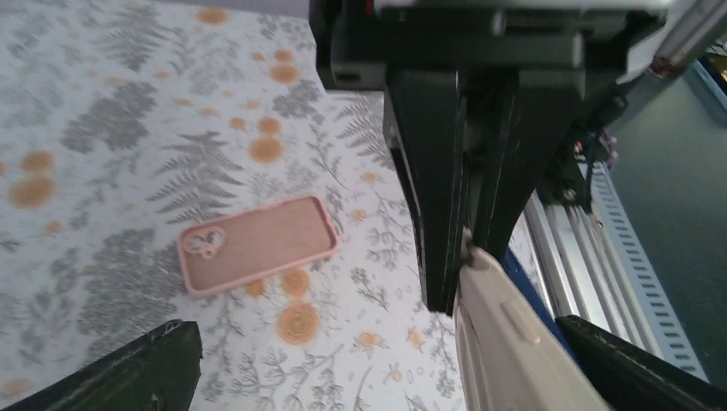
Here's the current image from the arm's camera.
[request] Check the length of the pink case @ column 257, row 244. Tell me briefly.
[reply] A ruler laid along the pink case @ column 257, row 244 would read about 0.155 m.
